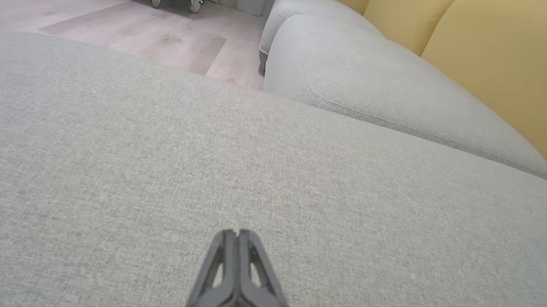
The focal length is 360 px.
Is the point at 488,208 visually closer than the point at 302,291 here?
No

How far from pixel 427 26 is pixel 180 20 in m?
1.474

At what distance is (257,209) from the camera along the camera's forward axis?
22.6 centimetres

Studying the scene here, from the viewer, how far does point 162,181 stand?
22.2cm

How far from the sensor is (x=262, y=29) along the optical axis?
2998mm

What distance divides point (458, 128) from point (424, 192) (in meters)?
0.466

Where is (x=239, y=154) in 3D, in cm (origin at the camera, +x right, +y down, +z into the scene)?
(-2.6, 0.1, 27.7)

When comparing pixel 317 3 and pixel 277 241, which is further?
pixel 317 3

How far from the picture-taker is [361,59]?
35.67 inches

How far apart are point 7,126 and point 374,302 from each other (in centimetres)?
25.4

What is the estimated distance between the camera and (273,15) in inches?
73.55

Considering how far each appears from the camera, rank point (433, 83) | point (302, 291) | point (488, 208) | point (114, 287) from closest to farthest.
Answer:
point (114, 287), point (302, 291), point (488, 208), point (433, 83)

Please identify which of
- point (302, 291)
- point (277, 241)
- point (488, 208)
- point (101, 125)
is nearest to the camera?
point (302, 291)

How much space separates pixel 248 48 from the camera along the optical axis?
231.6 cm

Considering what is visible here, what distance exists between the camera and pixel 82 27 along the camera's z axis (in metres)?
1.694

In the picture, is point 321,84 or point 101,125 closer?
point 101,125

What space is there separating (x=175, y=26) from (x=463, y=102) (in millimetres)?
1821

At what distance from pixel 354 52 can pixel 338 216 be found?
79.1cm

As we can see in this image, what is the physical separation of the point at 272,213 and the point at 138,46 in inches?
67.00

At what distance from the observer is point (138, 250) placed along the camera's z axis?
0.561 ft

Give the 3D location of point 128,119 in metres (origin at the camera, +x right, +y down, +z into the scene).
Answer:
(-0.111, -0.026, 0.274)

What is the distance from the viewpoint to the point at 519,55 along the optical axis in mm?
1076

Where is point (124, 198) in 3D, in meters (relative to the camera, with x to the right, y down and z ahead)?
(-0.085, 0.025, 0.198)
